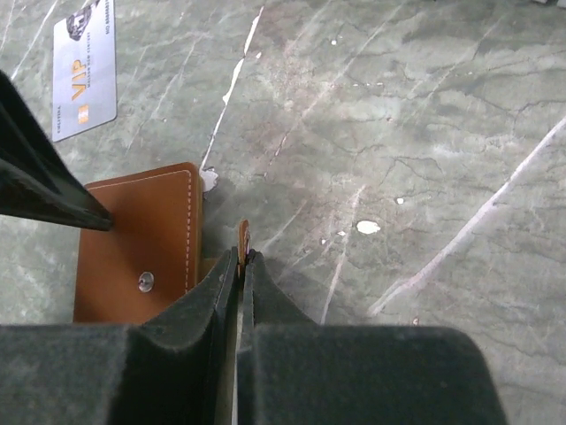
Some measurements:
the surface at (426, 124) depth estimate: 0.15 meters
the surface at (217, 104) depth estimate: 0.19 meters
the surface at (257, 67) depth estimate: 0.18 meters
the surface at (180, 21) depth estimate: 0.20 meters
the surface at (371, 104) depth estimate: 0.16 meters
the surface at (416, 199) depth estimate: 0.15 meters
